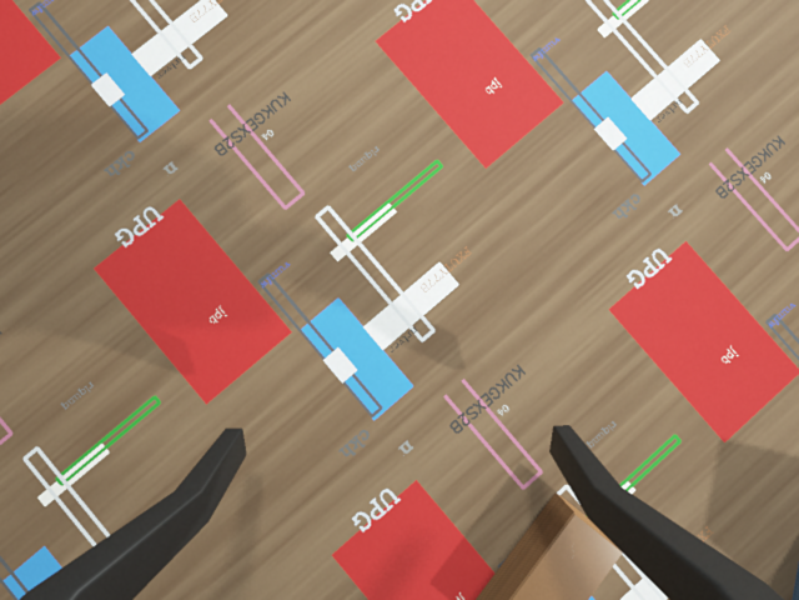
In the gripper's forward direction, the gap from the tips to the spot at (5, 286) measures 4.8 cm.
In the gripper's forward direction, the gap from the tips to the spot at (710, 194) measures 6.6 cm.
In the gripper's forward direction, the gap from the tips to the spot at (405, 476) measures 2.1 cm.
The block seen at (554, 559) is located 8.2 cm from the end effector's fingertips.
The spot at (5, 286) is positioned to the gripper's left.
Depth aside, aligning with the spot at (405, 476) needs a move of 0.3 cm to the right and 3.6 cm down.
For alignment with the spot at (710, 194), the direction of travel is right.
